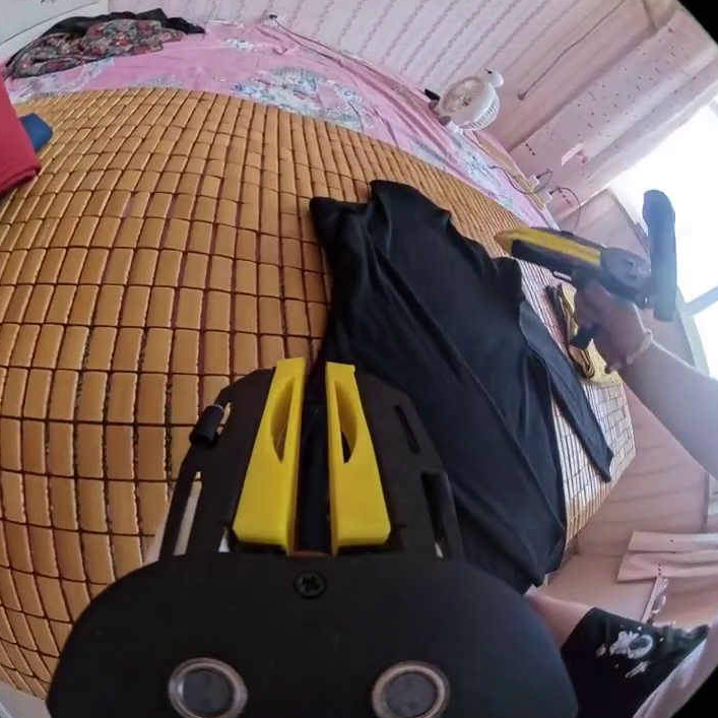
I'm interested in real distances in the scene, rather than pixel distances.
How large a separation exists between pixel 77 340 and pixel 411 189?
51.5cm

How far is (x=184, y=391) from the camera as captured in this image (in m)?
0.200

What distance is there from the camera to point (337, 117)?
1.681 ft

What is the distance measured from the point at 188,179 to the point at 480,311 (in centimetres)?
45.9

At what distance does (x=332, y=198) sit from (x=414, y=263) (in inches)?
5.97

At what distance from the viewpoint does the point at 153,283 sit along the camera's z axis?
0.214 meters

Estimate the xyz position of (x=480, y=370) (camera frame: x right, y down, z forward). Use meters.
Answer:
(0.173, 0.015, 0.390)

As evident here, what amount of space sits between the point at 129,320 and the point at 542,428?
0.587 meters

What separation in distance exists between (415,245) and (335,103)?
19.73 inches

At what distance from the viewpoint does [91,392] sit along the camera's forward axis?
159mm

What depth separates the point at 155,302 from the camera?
0.210m

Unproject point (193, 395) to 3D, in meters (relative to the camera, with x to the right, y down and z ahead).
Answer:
(-0.131, 0.029, 0.203)

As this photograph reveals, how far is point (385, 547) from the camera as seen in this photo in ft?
0.201

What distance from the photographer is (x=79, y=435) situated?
0.144 meters

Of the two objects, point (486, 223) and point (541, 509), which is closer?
point (541, 509)

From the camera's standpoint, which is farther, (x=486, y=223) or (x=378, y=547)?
(x=486, y=223)

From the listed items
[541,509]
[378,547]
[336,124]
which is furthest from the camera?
[336,124]

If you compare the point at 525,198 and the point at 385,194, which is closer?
the point at 385,194

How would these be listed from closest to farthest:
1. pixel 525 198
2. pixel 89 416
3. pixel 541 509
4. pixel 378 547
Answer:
pixel 378 547
pixel 89 416
pixel 541 509
pixel 525 198

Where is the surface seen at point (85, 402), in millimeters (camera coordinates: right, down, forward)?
(-208, 34, 154)

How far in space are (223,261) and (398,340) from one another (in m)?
0.209

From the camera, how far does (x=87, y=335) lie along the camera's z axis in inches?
6.65

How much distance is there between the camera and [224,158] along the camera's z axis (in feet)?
1.012
